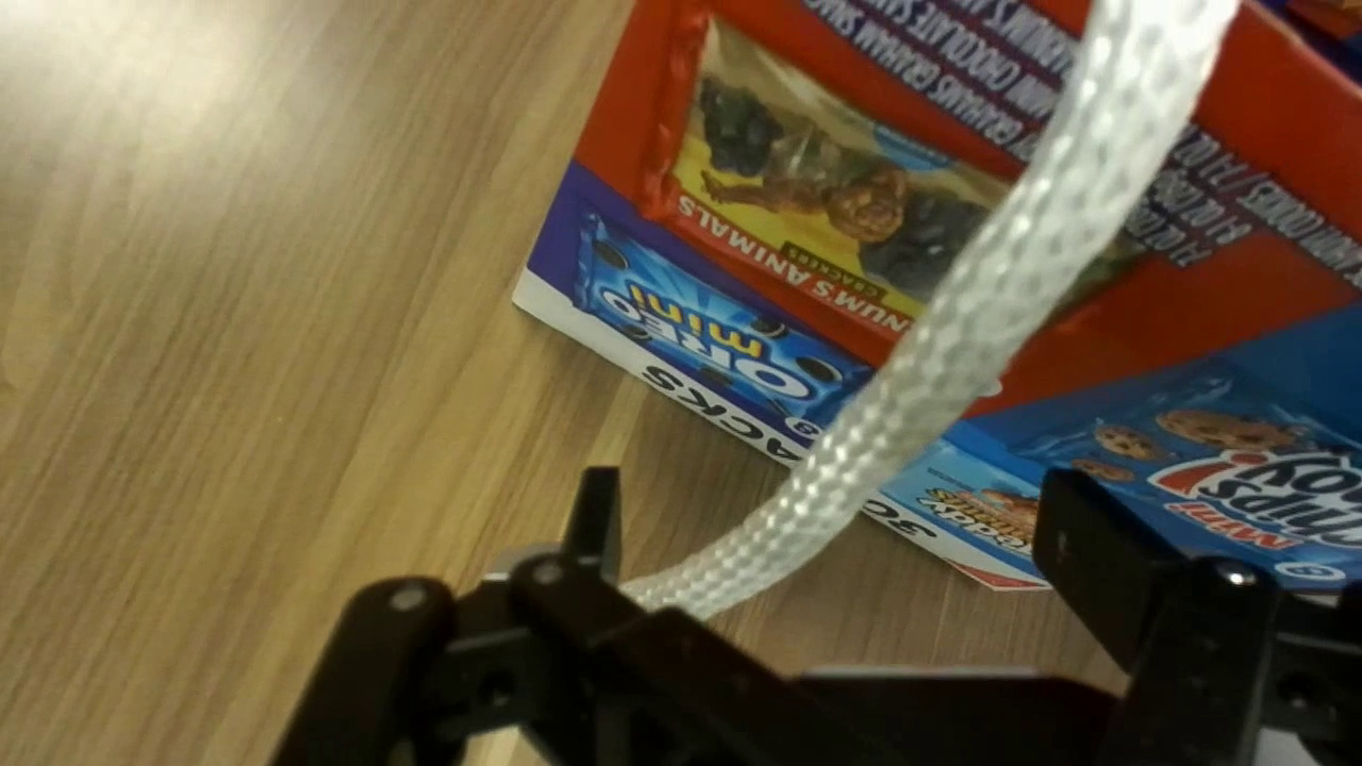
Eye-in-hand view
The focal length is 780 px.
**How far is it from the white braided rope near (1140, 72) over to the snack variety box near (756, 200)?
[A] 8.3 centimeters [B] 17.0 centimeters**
[A]

